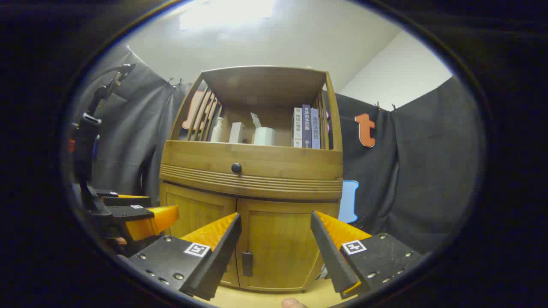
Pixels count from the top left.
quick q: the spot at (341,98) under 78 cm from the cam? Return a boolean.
False

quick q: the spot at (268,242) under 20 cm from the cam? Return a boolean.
False

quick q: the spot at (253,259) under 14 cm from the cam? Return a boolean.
False

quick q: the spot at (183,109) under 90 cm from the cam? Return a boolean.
True

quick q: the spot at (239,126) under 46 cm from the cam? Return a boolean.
False

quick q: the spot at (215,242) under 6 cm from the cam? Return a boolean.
False

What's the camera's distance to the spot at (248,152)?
31.7 cm.

